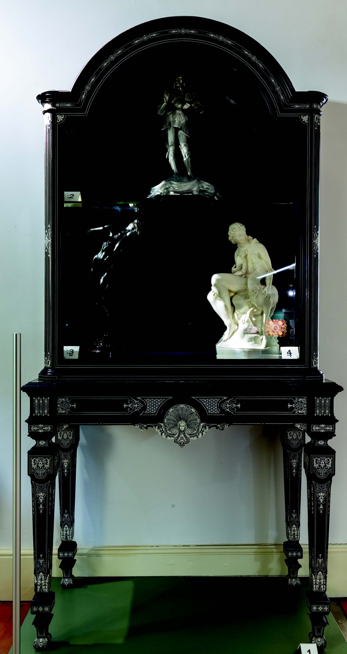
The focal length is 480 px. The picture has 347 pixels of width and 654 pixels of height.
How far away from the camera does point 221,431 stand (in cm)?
241

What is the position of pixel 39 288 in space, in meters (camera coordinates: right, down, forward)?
(-0.65, -0.19, 2.34)

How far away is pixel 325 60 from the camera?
2.34m

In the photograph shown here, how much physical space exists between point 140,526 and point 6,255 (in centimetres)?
149

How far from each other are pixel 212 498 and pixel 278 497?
330 mm

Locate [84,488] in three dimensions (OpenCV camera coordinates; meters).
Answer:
(-0.44, 0.80, 2.39)

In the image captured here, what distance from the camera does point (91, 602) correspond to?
2.16 meters

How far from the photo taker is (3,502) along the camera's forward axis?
2342 mm

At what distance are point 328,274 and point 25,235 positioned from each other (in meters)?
1.49

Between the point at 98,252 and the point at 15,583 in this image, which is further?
the point at 98,252

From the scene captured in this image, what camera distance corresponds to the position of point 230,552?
239 cm

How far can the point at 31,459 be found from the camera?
1.80m

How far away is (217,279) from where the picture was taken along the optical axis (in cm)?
204

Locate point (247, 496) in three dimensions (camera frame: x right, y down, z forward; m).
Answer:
(0.37, 0.85, 2.41)

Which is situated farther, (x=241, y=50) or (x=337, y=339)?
(x=337, y=339)

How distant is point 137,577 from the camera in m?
2.38

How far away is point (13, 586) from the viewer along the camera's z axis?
1.45 metres

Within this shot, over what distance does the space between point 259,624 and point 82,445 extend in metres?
1.11

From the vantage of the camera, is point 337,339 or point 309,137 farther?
point 337,339

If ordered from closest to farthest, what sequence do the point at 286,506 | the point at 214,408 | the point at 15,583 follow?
the point at 15,583
the point at 214,408
the point at 286,506

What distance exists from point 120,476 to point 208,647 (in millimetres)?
828

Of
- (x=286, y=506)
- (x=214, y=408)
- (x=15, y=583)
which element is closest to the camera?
(x=15, y=583)

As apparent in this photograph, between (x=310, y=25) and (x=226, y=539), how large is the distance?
255cm
